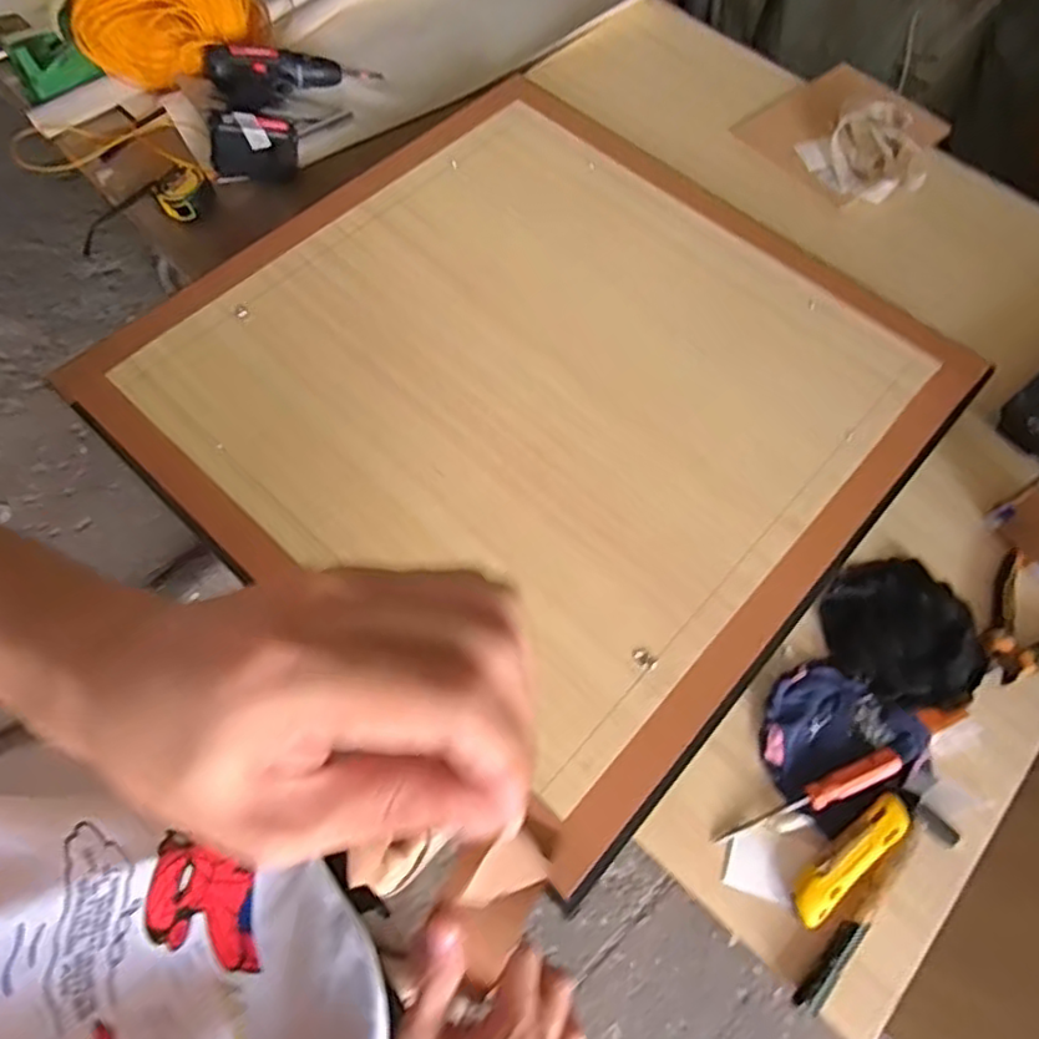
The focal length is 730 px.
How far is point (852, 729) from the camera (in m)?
0.653
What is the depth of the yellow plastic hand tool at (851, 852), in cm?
61.9
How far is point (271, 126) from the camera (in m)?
0.956
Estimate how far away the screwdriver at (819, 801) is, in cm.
63.4
